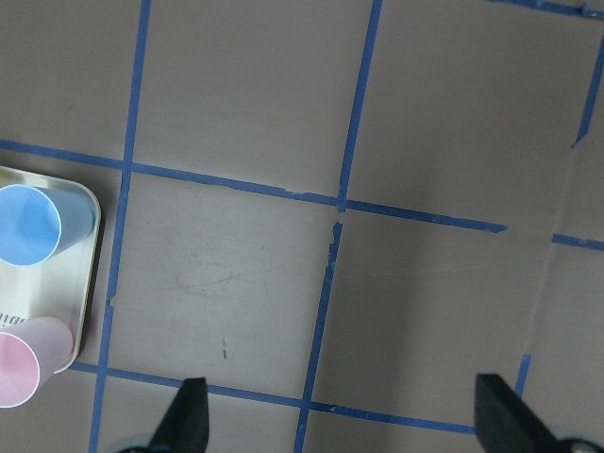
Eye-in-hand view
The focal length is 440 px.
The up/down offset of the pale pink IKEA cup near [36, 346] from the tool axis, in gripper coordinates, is 9.2 cm down.
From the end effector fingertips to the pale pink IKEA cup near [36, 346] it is 40.0 cm.
